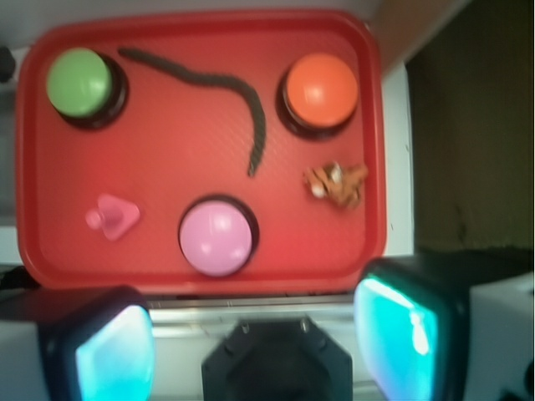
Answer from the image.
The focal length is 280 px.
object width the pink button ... 2.7 in.
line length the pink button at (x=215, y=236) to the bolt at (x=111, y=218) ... 4.2 in.
